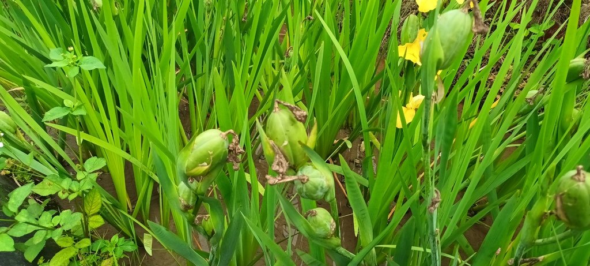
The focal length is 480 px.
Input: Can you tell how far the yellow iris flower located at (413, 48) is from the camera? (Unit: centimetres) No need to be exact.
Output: Roughly 50 cm from the viewpoint.
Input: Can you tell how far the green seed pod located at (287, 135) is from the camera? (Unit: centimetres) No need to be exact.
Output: Roughly 29 cm from the viewpoint.
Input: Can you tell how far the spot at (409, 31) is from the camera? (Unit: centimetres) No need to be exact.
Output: Roughly 54 cm from the viewpoint.
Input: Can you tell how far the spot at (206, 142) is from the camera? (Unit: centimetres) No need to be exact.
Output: Roughly 31 cm from the viewpoint.
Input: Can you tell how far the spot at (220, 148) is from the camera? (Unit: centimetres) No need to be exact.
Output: Roughly 32 cm from the viewpoint.
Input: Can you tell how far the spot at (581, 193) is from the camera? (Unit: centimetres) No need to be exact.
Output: Roughly 25 cm from the viewpoint.
